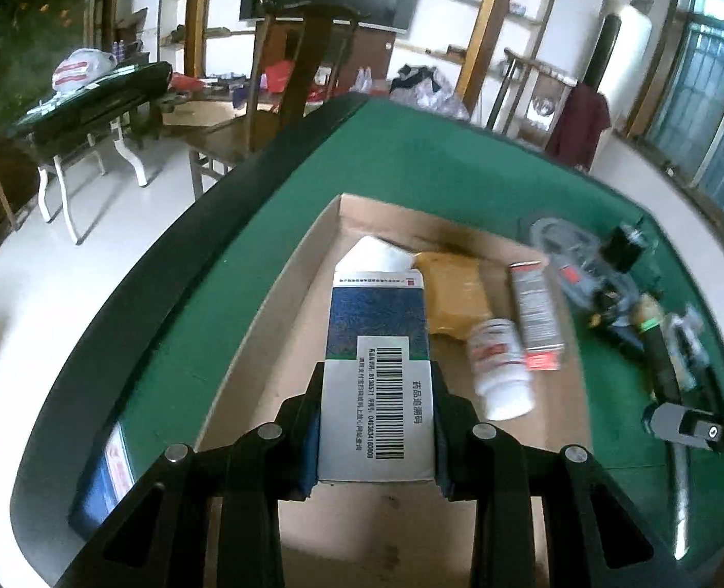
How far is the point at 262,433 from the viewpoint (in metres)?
0.08

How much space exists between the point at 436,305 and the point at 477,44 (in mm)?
2053

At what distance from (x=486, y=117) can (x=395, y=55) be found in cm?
73.6

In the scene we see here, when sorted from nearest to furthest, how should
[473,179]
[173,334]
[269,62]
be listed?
[173,334] < [473,179] < [269,62]

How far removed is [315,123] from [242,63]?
2190 millimetres

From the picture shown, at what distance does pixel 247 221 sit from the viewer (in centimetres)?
25.8

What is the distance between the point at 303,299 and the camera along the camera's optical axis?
0.705ft

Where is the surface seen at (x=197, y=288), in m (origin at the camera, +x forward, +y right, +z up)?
(0.204, -0.118, 0.004)

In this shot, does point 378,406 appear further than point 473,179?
No

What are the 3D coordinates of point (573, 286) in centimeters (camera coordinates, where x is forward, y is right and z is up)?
(28.4, 22.7, 0.9)

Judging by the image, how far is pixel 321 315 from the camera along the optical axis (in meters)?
0.21

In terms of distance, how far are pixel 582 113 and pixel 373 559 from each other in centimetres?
137.9

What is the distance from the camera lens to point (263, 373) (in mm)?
164

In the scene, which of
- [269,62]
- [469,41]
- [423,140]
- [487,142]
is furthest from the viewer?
[269,62]

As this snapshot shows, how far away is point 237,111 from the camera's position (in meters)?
1.65

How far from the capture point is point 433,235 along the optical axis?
0.25 meters

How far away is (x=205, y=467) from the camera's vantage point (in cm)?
7.0

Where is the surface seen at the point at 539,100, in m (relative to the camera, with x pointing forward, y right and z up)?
(0.932, 0.701, 0.773)

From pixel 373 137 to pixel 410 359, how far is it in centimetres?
41.9

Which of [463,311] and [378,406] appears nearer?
[378,406]

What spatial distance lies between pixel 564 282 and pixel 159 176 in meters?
1.94

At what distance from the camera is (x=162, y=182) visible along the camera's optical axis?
4.672ft

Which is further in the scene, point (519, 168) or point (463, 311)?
point (519, 168)
